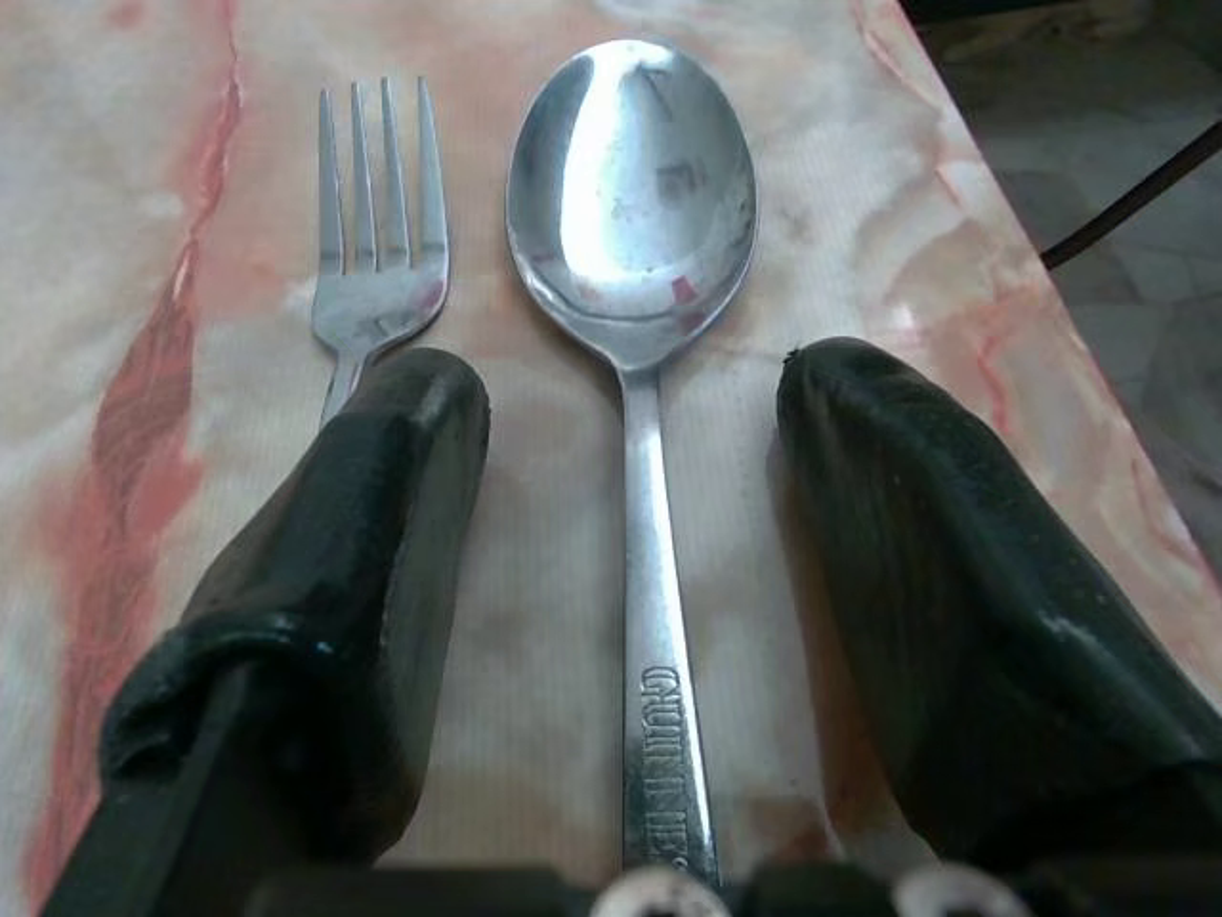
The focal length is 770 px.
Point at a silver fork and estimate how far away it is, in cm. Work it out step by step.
Location: (375, 300)
Opposite edges: (321, 251), (447, 251)
Span in the image = 447 - 321 = 126 px
True span: about 2.3 cm
Distance = focal length * true span / span in the image = 770 * 2.3 / 126 = 14.1 cm
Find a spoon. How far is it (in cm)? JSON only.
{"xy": [631, 195], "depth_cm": 12.0}
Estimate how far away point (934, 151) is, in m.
0.144
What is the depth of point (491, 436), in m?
0.114
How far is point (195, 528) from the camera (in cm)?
11.0
